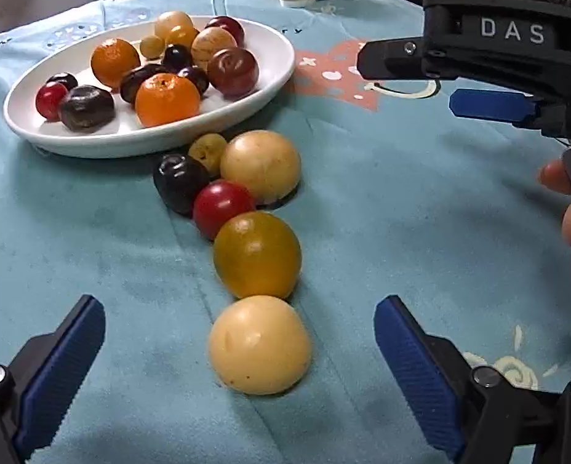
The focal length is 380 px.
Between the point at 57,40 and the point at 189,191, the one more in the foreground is the point at 189,191.
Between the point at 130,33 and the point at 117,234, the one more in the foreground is the point at 117,234.
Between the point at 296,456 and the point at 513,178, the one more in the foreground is the point at 296,456.
